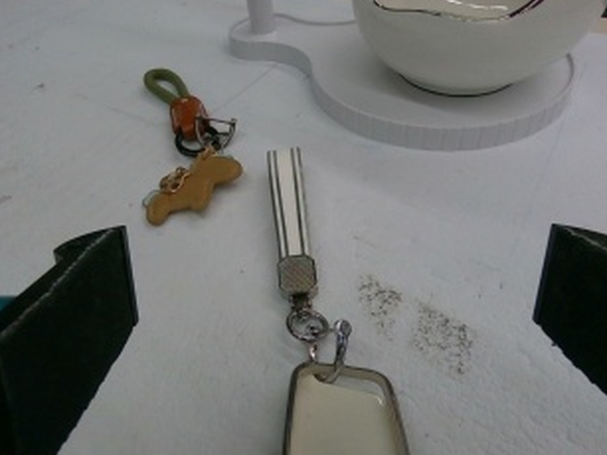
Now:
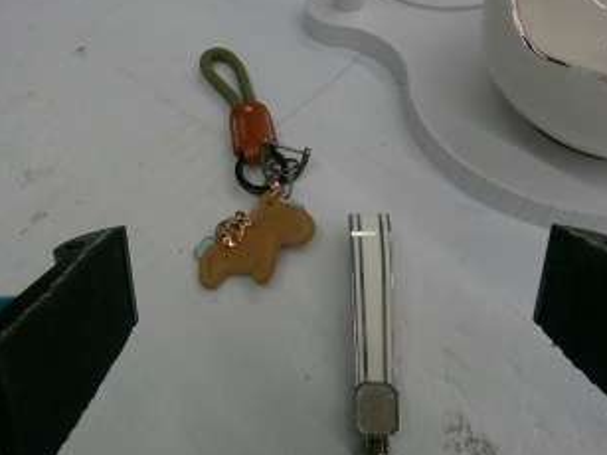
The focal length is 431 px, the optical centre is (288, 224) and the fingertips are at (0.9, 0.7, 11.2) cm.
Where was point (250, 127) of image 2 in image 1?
[186, 112]
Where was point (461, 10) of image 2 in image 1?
[352, 23]
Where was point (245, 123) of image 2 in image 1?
[182, 109]
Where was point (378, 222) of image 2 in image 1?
[290, 153]
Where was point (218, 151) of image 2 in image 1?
[161, 136]
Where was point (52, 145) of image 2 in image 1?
[15, 150]
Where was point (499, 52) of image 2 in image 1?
[365, 22]
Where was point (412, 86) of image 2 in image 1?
[315, 70]
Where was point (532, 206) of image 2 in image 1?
[413, 130]
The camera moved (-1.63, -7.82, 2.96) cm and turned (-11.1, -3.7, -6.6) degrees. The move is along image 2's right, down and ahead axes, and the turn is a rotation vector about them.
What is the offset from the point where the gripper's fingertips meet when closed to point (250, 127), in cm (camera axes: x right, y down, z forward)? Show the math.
Same point in image 1: (186, 112)
Lens distortion: small
Corrected for the turn = (186, 112) rotated by (11.1, 3.7, 6.6) degrees = (228, 9)
Disparity in y = 9 - 127 = -118 px
Pixels from centre = 9 - 224 = -215 px
Depth = (focal length * move down - pixels from centre * move ahead) / disparity = (431 * (-7.82) - (-215) * 2.96) / (-118) = (-3370.42 - (-636.4)) / (-118) = -2734.02 / (-118) = 23.2 cm
Right of the camera = (x - centre x) * depth / focal length = (250 - 288) * 23.2 / 431 = -2.0 cm
Down from the camera = (y - centre y) * depth / focal length = (127 - 224) * 23.2 / 431 = -5.2 cm
Offset = (right, down, depth) - fingertips = (-2.0, -5.2, 23.2) - (0.9, 0.7, 11.2) = (-2.9, -5.9, 12.0) cm
Is that point where the fingertips would close? no
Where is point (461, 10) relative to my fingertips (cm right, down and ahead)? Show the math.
Same point in image 1: (352, 23)
Lens distortion: small
Corrected for the turn = (352, 23) rotated by (11.1, 3.7, 6.6) degrees = (422, -82)
Disparity in y = -82 - 10 = -92 px
Pixels from centre = -82 - 224 = -306 px
Depth = (focal length * move down - pixels from centre * move ahead) / disparity = (431 * (-7.82) - (-306) * 2.96) / (-92) = (-3370.42 - (-905.76)) / (-92) = -2464.66 / (-92) = 26.8 cm
Right of the camera: about 10.8 cm
Down from the camera: about -13.5 cm
Offset = (right, down, depth) - fingertips = (10.8, -13.5, 26.8) - (0.9, 0.7, 11.2) = (9.9, -14.2, 15.6) cm
Is that point where the fingertips would close? no
